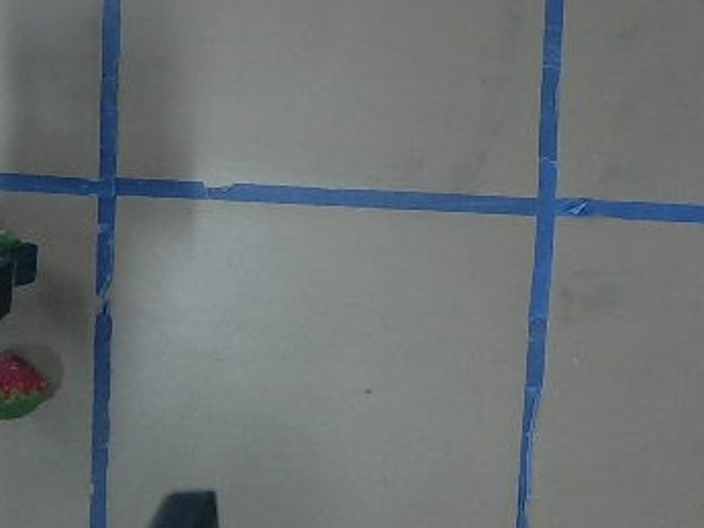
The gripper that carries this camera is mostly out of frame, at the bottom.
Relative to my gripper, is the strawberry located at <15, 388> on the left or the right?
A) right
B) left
B
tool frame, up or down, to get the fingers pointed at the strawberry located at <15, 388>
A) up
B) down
B
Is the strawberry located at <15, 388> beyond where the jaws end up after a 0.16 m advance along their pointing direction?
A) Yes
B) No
A
